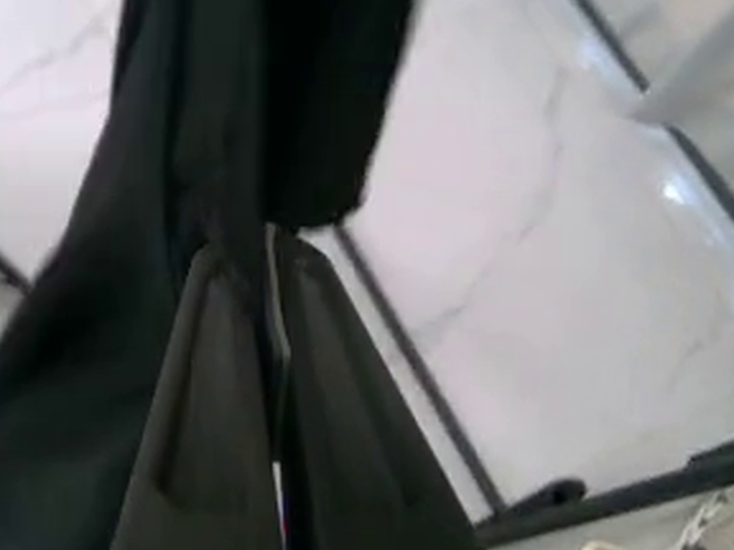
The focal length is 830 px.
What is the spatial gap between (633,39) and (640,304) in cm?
51.8

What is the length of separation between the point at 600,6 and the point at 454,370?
82.4 centimetres

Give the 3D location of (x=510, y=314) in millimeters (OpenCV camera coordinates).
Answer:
(215, 63, 1363)

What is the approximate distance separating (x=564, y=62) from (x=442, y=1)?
0.829 ft

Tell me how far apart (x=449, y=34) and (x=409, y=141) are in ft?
0.876

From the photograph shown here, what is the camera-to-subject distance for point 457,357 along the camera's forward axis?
1.294 metres

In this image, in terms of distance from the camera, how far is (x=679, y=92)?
155.0 cm

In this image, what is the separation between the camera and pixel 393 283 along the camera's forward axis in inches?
51.49

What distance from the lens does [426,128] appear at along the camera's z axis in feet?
4.799

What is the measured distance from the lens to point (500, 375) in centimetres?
130.9

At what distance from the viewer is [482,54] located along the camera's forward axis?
1.583 meters

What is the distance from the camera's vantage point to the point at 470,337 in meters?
1.317

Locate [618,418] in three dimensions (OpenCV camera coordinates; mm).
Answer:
(368, 219, 1352)

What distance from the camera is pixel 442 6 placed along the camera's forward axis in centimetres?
159.6

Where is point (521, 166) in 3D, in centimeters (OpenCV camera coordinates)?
(25.3, -18.4, 149.9)

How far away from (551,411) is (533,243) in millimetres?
284

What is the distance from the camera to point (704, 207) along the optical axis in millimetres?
1595
